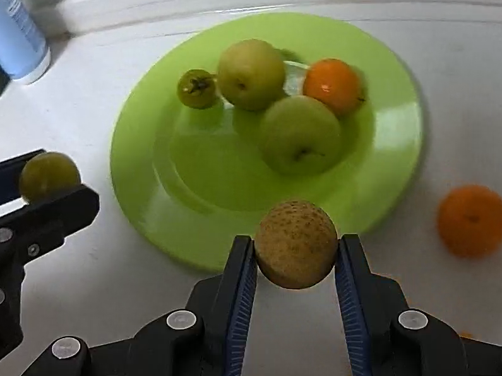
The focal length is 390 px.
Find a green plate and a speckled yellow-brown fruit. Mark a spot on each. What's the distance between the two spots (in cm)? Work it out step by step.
Green plate: pixel (193, 182), depth: about 25.6 cm
Speckled yellow-brown fruit: pixel (295, 238), depth: about 10.8 cm
Gap in the image plane: about 6.9 cm
Depth gap = 25.6 - 10.8 = 14.8 cm
Distance = sqrt(gap in the image plane^2 + depth gap^2) = sqrt(6.9^2 + 14.8^2) = 16.3 cm
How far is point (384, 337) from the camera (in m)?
0.072
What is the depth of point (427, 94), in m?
0.280
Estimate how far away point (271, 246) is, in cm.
10.8
